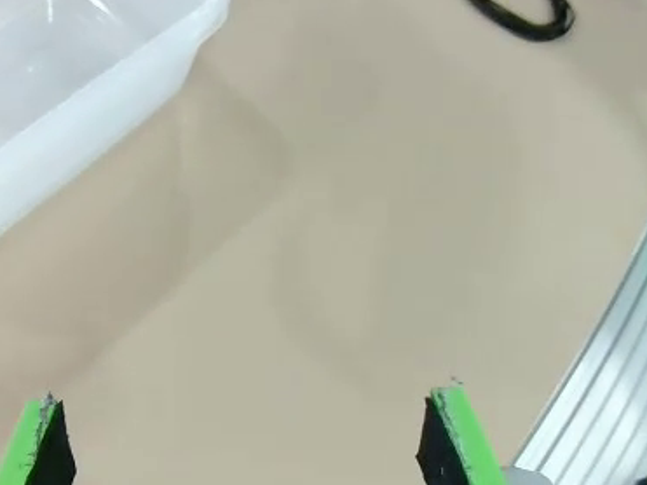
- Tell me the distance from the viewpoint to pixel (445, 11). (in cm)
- About 61.2 centimeters.
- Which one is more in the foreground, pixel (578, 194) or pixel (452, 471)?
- Pixel (452, 471).
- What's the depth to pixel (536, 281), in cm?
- About 51.7 centimeters.
